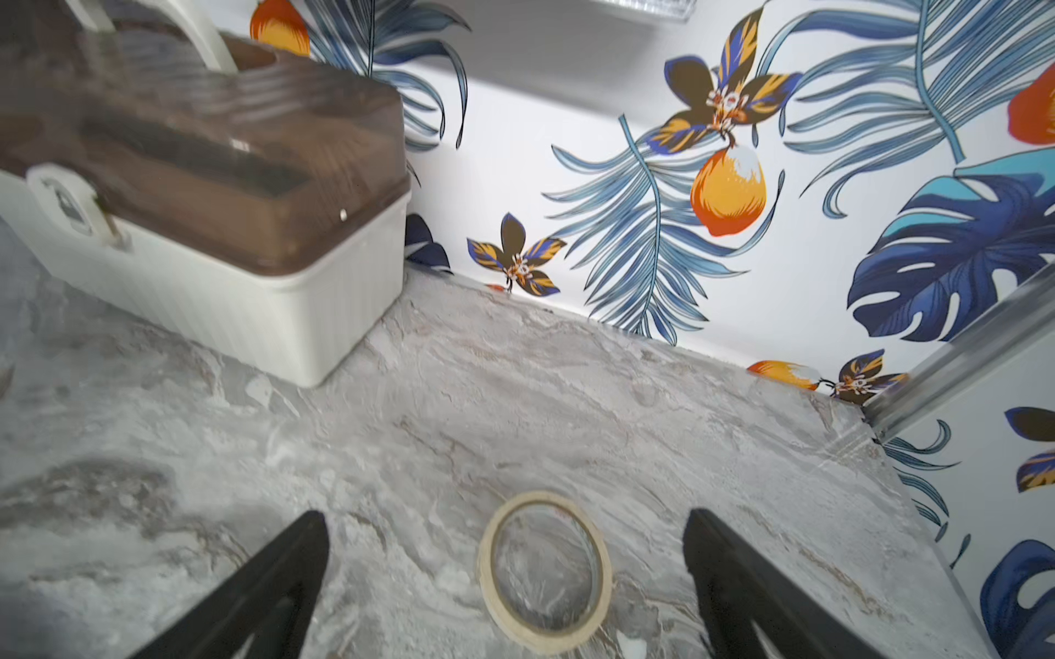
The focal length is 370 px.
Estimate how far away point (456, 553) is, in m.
0.27
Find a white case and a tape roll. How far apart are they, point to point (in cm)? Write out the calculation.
White case: at (287, 323), depth ~ 29.0 cm
Tape roll: at (573, 637), depth ~ 24.7 cm
Difference in the image plane ~ 29.3 cm
Depth difference = 29.0 - 24.7 = 4.3 cm
Distance = sqrt(difference in the image plane**2 + depth difference**2) = sqrt(29.3**2 + 4.3**2) = 29.6 cm
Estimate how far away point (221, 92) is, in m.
0.25
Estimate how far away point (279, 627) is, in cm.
7.9
